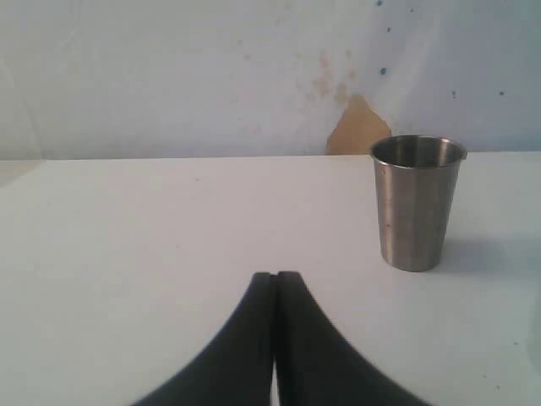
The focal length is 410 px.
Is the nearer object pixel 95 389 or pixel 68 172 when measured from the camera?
pixel 95 389

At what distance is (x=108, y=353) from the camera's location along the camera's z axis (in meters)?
0.361

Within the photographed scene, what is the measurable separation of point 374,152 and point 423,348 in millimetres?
185

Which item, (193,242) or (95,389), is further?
(193,242)

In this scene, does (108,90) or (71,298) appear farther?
(108,90)

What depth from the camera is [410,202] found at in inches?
15.35

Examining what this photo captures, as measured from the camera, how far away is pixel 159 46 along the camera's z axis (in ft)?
2.334

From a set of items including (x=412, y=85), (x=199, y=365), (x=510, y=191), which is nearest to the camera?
(x=199, y=365)

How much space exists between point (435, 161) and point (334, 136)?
0.331 m

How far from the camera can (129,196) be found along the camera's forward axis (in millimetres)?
640

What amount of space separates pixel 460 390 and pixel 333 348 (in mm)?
287

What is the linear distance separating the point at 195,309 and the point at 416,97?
51.6 centimetres

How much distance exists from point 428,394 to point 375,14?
0.548 m

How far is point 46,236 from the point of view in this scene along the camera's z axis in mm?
549

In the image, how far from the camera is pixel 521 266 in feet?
1.394

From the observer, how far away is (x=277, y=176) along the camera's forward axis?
0.670 m

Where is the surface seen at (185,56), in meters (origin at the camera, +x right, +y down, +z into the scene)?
(-0.143, -0.219, 0.715)

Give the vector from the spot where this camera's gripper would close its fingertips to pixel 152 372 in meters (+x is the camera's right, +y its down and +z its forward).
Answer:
(-0.096, 0.120, 0.220)

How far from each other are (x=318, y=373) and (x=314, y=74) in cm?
67.8

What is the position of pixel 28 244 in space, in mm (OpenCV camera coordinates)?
(-306, 76, 534)

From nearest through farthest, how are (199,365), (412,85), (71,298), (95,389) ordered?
(199,365)
(95,389)
(71,298)
(412,85)

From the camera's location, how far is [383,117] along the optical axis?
72.8 centimetres

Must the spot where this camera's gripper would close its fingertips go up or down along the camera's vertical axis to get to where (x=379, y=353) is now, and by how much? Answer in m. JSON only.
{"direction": "down", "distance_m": 0.105}

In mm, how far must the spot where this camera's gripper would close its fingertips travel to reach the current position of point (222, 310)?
294

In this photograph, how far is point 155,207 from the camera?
599 mm

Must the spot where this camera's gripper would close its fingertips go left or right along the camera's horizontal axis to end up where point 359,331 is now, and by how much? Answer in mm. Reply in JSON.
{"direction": "right", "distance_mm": 77}

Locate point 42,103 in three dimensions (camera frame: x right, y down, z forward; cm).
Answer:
(-42.1, -15.0, 78.2)
